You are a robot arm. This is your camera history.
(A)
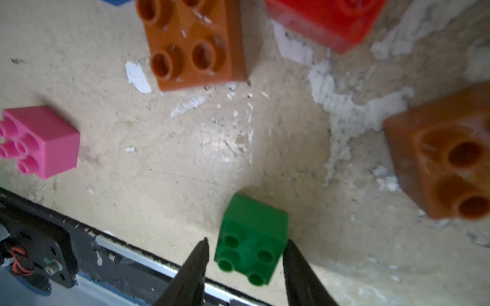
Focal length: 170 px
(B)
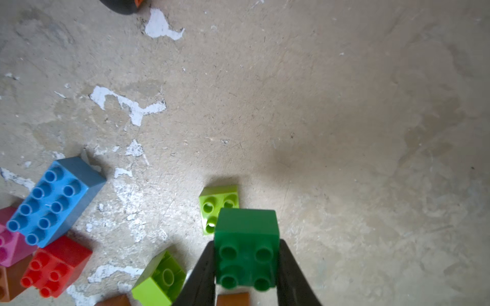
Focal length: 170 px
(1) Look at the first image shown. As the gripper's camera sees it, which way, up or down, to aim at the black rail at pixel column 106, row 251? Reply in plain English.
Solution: I'd say down.
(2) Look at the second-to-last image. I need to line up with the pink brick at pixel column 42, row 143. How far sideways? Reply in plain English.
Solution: 11.9cm to the left, roughly.
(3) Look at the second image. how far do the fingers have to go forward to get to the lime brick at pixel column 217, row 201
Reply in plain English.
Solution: It's 4.5cm.
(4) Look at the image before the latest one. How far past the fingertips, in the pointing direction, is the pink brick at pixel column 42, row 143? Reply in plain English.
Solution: I'd say 2.9cm.
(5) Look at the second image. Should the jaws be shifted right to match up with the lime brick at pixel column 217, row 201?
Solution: no
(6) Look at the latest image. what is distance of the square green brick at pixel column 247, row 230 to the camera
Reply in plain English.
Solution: The depth is 8.4cm.
